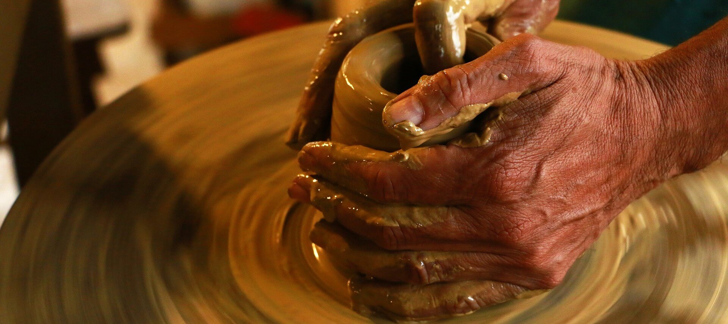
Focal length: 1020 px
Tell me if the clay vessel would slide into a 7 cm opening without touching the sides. No
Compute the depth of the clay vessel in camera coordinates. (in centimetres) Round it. 58
